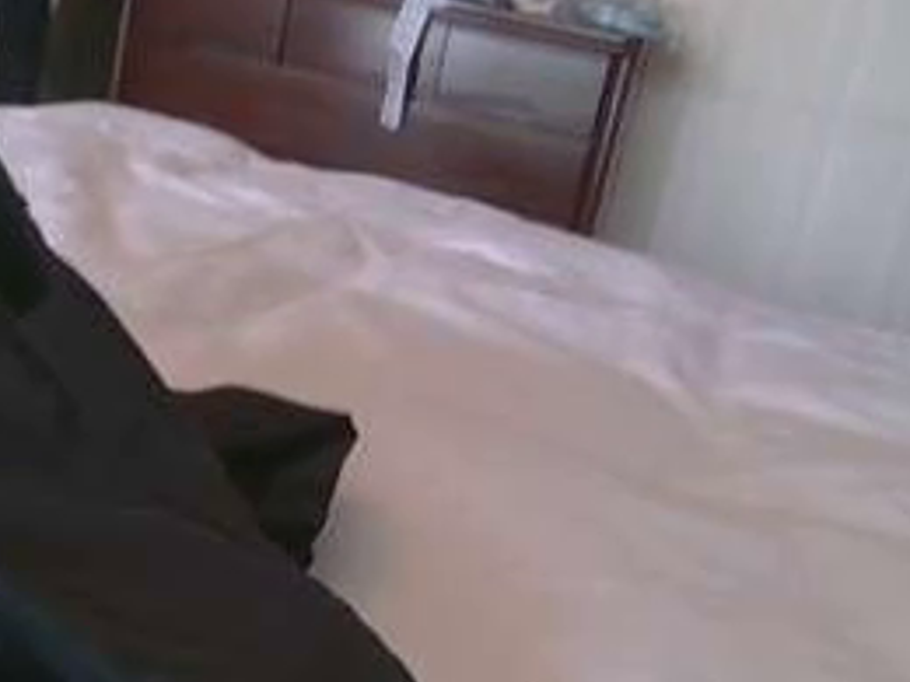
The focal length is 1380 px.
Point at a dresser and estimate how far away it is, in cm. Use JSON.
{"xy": [257, 47], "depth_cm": 305.7}
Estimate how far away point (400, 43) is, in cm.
292.1
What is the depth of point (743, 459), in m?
0.73
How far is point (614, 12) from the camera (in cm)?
285.0
